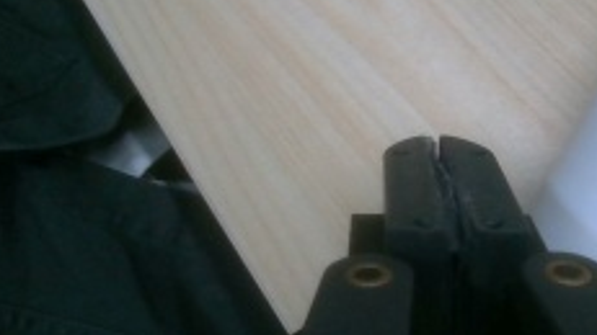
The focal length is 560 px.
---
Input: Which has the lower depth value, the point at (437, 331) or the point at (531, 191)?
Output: The point at (437, 331)
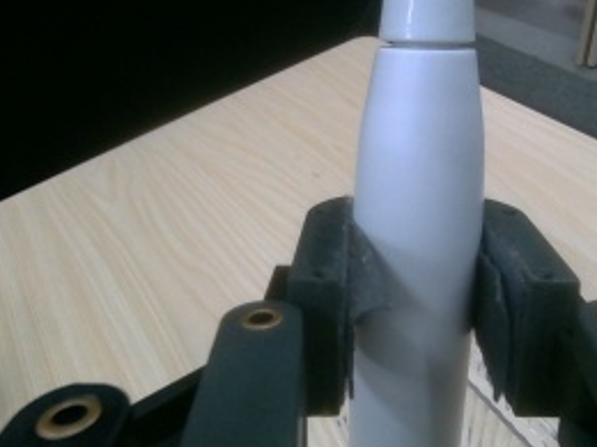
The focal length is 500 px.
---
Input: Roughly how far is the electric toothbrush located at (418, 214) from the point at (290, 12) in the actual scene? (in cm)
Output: 64.6 cm
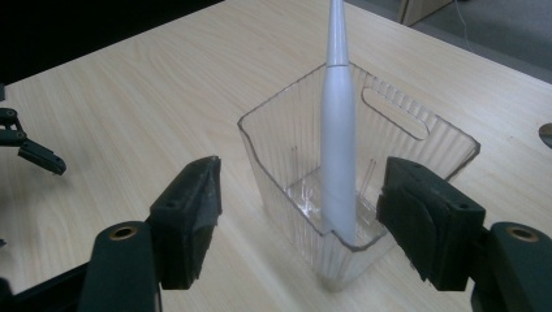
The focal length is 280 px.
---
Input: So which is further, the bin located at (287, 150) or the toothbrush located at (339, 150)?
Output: The bin
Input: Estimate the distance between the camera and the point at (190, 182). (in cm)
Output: 7.9 cm
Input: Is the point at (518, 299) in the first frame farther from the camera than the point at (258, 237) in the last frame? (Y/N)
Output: N
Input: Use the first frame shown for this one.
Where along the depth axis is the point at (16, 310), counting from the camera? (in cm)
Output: 21.3 cm
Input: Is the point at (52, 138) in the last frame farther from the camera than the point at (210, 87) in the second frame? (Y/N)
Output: N
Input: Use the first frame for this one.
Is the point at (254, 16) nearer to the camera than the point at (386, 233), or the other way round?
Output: The point at (386, 233)
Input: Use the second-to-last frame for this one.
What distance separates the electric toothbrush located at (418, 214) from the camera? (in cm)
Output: 8.2 cm
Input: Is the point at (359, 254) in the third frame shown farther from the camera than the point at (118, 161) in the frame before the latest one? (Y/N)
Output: N
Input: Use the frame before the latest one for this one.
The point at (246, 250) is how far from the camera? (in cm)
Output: 39.4 cm
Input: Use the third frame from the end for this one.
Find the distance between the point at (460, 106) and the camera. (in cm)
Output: 12.9 cm
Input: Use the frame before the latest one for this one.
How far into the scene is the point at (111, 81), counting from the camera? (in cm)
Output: 60.0 cm
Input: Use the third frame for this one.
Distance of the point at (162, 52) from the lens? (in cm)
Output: 43.4 cm
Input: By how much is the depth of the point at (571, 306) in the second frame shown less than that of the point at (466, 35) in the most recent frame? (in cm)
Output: 149.5 cm
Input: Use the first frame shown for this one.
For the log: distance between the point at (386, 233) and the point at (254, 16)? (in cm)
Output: 9.6 cm
